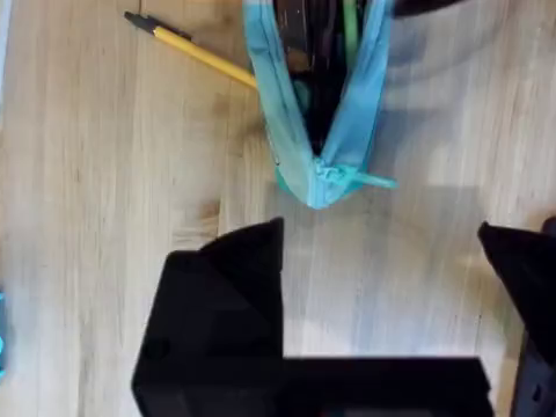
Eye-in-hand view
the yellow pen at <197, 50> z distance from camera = 388 mm.
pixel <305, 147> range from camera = 300 mm.
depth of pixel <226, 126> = 397 mm.
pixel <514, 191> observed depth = 368 mm.
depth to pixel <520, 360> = 379 mm.
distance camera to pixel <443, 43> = 364 mm.
